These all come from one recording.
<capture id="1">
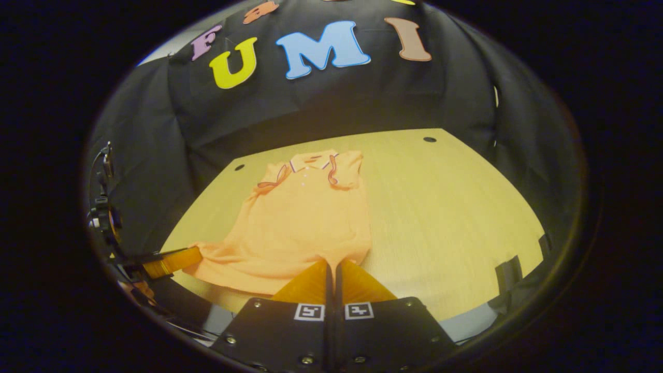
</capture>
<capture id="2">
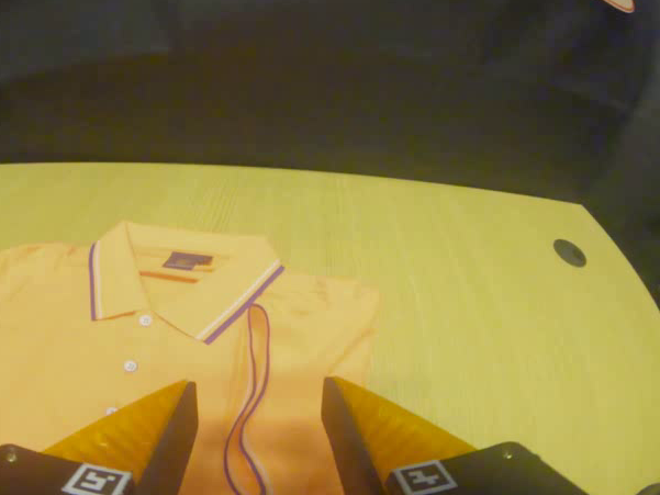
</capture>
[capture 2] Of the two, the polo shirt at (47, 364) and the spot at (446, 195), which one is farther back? the spot at (446, 195)
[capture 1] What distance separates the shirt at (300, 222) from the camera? ~343 mm
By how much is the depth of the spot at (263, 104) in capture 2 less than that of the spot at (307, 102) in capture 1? 221 mm
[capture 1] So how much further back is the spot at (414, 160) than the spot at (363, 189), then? ~61 mm
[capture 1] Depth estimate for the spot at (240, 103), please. ~586 mm
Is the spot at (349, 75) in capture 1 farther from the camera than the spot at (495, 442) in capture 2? yes
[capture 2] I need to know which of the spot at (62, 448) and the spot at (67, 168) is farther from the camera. the spot at (67, 168)
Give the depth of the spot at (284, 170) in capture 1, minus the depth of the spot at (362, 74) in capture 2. 165 mm
